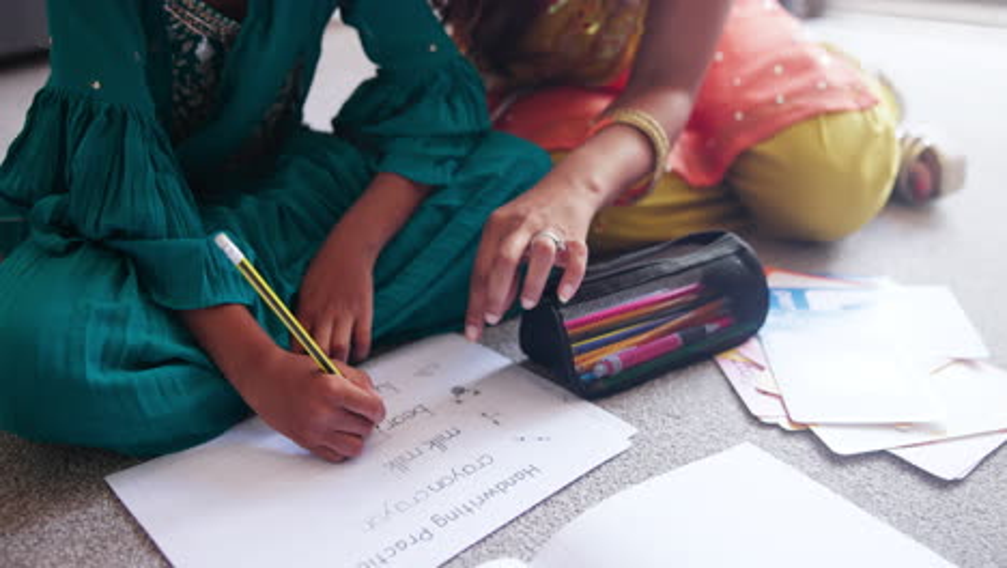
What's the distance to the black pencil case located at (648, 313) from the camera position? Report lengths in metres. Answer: It's roughly 0.858 m from the lens.
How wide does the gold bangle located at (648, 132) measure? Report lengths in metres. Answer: Looks like 0.067 m.
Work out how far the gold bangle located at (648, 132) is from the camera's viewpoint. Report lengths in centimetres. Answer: The camera is 95.3 cm from the gold bangle located at (648, 132).
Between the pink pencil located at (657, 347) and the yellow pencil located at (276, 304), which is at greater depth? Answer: It would be the pink pencil.
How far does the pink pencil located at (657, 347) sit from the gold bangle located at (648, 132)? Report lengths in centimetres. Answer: Around 20.1 cm, point to point.
